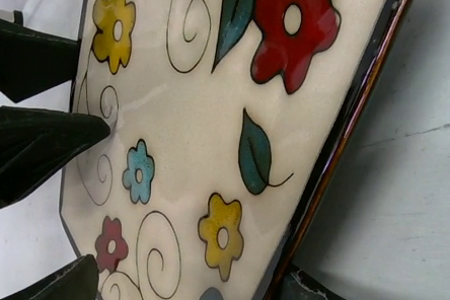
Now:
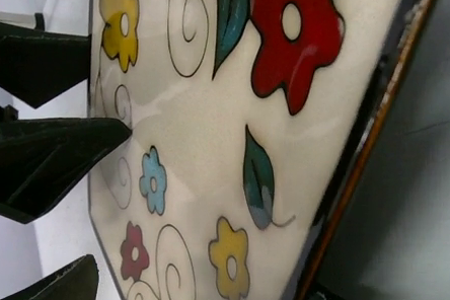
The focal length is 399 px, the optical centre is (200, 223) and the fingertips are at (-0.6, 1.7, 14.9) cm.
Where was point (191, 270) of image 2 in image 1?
[177, 250]
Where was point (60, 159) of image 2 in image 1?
[40, 149]
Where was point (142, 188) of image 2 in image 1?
[125, 180]
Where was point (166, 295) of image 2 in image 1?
[146, 281]
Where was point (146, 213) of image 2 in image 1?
[128, 204]
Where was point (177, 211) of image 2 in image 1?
[165, 196]
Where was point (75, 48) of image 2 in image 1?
[64, 49]
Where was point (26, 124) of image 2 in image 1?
[12, 111]
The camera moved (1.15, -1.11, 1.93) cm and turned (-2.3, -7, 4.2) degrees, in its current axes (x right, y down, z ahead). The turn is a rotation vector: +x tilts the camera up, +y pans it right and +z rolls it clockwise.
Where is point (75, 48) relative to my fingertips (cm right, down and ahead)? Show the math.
Same point in image 1: (64, 49)
Lens distortion: small
Without the rotation = (64, 49) rotated by (2.3, 7, -4.2) degrees = (102, 45)
Shift in x = 102 - 75 = 27 px
Pixels from centre = 102 - 200 = -98 px
Depth = (focal length * move right - pixels from centre * move ahead) / shift = (399 * 1.15 - (-98) * 1.93) / 27 = (458.85 - (-189.14)) / 27 = 647.99 / 27 = 24.0 cm
Right of the camera ≈ -7.6 cm
Down from the camera ≈ -10.7 cm
Offset = (right, down, depth) - fingertips = (-7.6, -10.7, 24.0) - (-0.6, 1.7, 14.9) = (-7.0, -12.4, 9.1) cm
Would the fingertips close on that exact spot? no
